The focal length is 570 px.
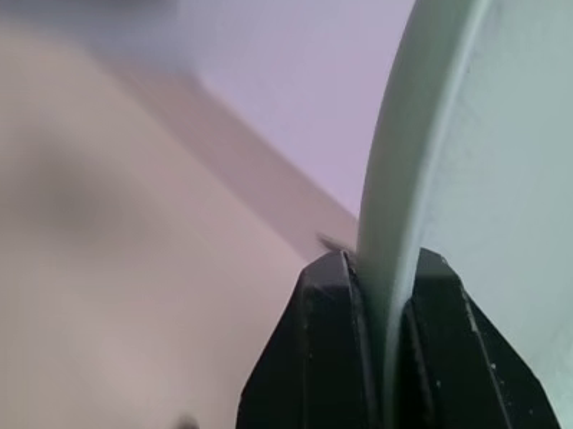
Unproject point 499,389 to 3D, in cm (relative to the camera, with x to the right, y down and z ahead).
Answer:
(2.4, 2.0, 6.3)

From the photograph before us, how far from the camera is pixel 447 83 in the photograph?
6.6cm

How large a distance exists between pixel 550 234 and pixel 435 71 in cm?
10.5

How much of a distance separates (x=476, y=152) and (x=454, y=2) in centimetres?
5.2

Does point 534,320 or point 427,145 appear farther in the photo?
point 534,320

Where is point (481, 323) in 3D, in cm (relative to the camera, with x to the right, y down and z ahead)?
(2.4, 1.4, 6.9)

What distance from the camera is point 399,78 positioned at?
7.3 cm

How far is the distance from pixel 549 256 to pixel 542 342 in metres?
0.03

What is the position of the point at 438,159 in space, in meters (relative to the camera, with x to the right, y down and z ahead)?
(0.018, -0.007, 0.068)

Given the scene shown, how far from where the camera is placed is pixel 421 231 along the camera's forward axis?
0.07 meters

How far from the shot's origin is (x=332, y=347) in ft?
0.22

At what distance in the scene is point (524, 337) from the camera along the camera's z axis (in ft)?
0.53

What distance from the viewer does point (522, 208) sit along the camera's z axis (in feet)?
0.45

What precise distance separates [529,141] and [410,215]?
0.07 meters

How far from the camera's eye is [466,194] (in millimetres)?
116

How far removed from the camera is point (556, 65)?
0.12 metres

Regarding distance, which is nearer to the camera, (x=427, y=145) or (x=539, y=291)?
(x=427, y=145)

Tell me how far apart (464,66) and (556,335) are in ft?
0.44

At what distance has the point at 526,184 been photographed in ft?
0.43
